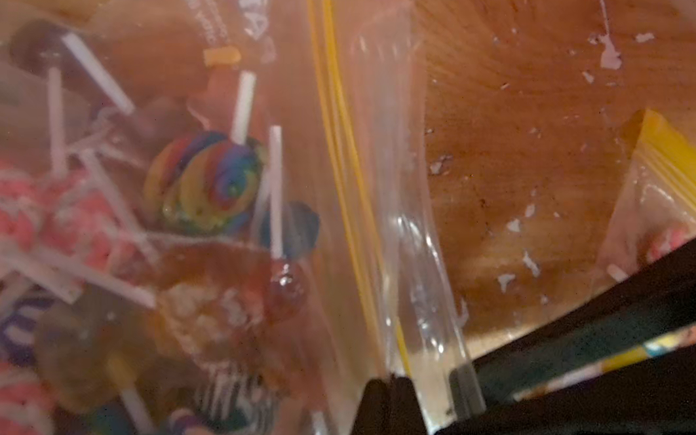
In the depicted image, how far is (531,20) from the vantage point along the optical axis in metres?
0.147

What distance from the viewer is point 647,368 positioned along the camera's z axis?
0.083m

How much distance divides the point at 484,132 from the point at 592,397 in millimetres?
81

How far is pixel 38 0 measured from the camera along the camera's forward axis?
0.367ft

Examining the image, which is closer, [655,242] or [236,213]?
[236,213]

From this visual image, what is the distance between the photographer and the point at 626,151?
157 millimetres

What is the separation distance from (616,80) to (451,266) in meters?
0.095

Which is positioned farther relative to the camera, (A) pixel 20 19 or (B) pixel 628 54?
(B) pixel 628 54

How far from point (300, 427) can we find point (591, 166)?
12.5 centimetres

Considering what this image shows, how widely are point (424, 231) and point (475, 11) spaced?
0.074 meters

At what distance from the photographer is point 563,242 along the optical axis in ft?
0.494

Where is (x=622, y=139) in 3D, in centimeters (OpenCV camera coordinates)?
(10.4, -2.8, 15.6)

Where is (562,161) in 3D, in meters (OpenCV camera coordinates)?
(0.077, -0.019, 0.150)

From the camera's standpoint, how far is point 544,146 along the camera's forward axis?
0.487 feet

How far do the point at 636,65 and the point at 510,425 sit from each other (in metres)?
0.139

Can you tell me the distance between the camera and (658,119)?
158 mm

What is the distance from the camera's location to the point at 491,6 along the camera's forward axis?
143mm

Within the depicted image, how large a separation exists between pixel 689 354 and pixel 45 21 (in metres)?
0.159

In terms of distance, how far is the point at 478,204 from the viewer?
143 mm

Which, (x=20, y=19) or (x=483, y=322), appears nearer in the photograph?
(x=20, y=19)

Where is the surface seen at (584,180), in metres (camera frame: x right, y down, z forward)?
(0.086, -0.013, 0.152)
